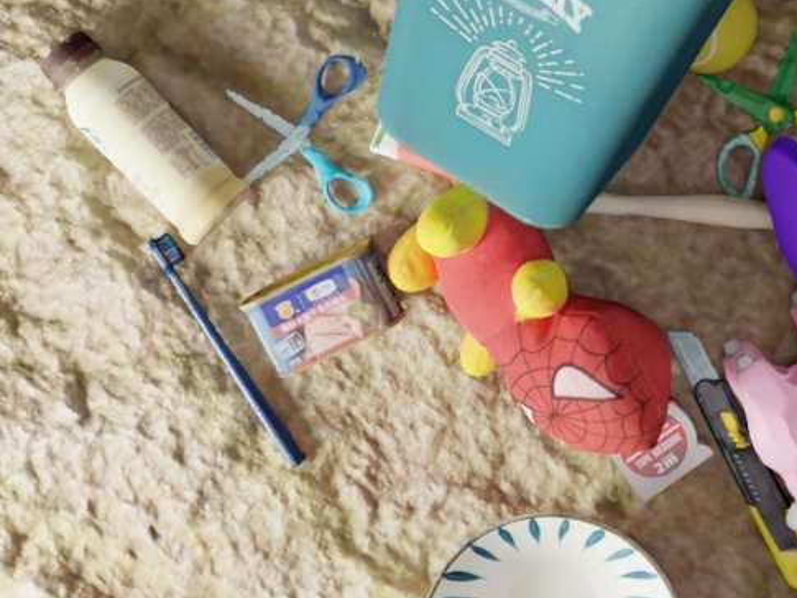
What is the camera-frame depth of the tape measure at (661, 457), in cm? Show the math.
Edge pixels: (623, 476), (695, 426)
Physical size across the line of sight ≈ 6.1 cm
Apparent size = √((695 − 623)² + (476 − 426)²) = 88 px
Focal length ≈ 1510 px
Distance = focal length × physical size / apparent size = 1510 × 6.1 / 88 = 104.7 cm
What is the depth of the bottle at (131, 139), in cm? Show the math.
Edge pixels: (56, 46), (221, 219)
Physical size across the line of sight ≈ 16.4 cm
Apparent size = √((221 − 56)² + (219 − 46)²) = 239 px
Distance = focal length × physical size / apparent size = 1510 × 16.4 / 239 = 103.6 cm
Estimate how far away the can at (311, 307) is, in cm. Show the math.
Edge pixels: (259, 339), (387, 277)
Physical size across the line of sight ≈ 9.8 cm
Apparent size = √((387 − 259)² + (339 − 277)²) = 142 px
Distance = focal length × physical size / apparent size = 1510 × 9.8 / 142 = 104.2 cm
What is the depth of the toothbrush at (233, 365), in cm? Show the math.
Edge pixels: (158, 237), (295, 467)
Physical size across the line of sight ≈ 18.9 cm
Apparent size = √((295 − 158)² + (467 − 237)²) = 268 px
Distance = focal length × physical size / apparent size = 1510 × 18.9 / 268 = 106.5 cm
